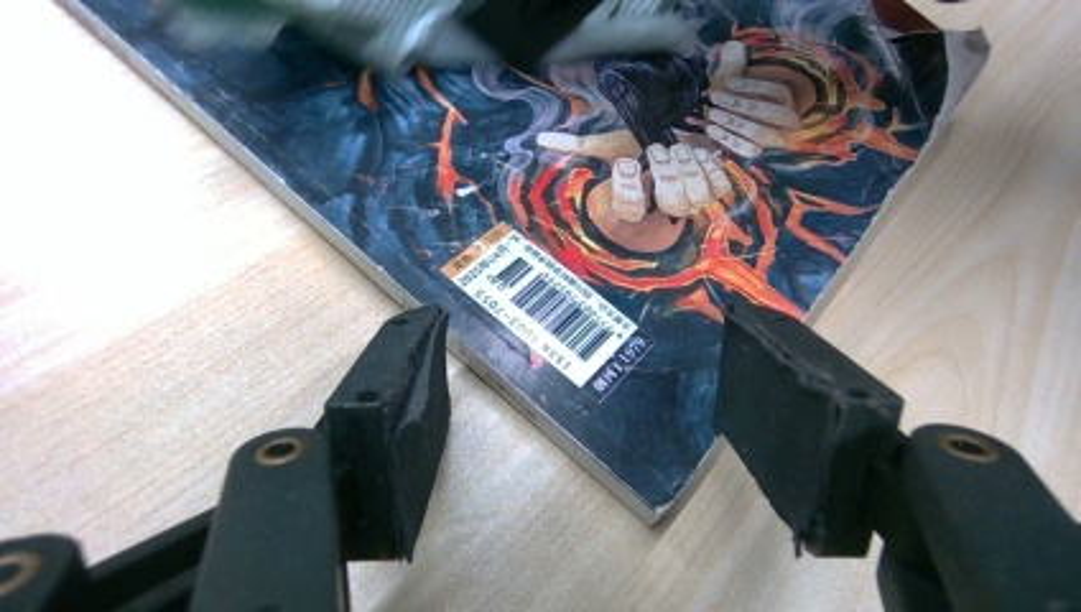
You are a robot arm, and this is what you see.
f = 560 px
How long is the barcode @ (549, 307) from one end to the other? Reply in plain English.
Measured along its longest side, the barcode @ (549, 307) is about 39 millimeters.
